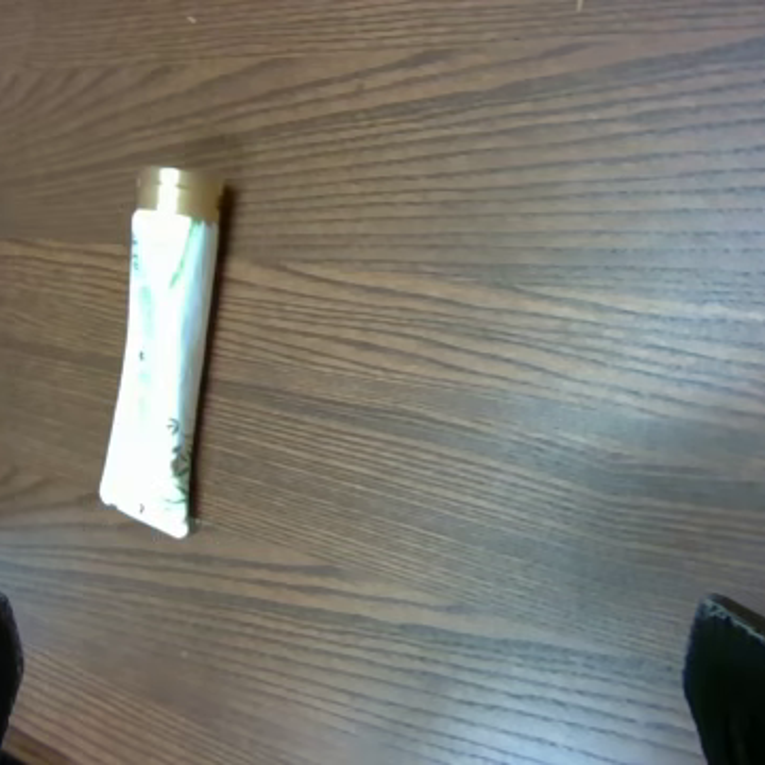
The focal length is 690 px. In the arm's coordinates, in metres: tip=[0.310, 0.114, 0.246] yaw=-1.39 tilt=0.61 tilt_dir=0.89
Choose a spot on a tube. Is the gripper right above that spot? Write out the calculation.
Tube: pixel (166, 351)
Going straight down, the gripper lands at: (573, 464)
Offset right in the image ≈ -0.218 m
Offset up in the image ≈ 0.055 m
Image right, in the arm's axes = (cos(yaw), sin(yaw)) = (cos(-1.39), sin(-1.39)) = (0.180, -0.984)
Image up, in the arm's axes = (-sin(yaw), cos(yaw)) = (0.984, 0.180)
Move = offset right · image right + offset up · image up = -0.218 · (0.180, -0.984) + 0.055 · (0.984, 0.180) = (0.015, 0.224) m
Goal = tip + move = (0.310, 0.114) + (0.015, 0.224) = (0.325, 0.338) m
Length of the move = √(0.015² + 0.224²) = 0.225 m
Lined up (within 0.02 m)? 0.225 ≥ 0.02, so no
